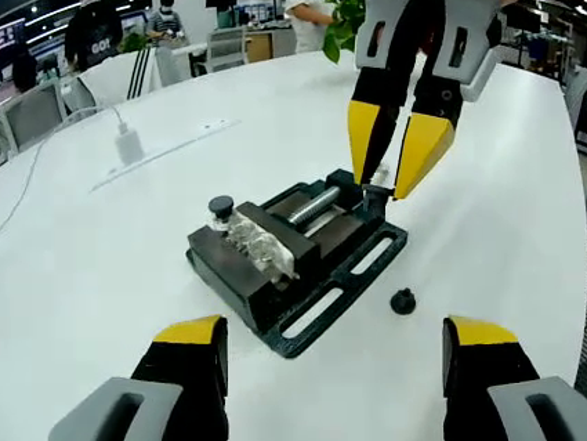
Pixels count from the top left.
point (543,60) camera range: 2789 mm
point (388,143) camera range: 161 mm
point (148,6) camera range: 3898 mm
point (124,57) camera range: 873 mm
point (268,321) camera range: 185 mm
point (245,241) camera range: 194 mm
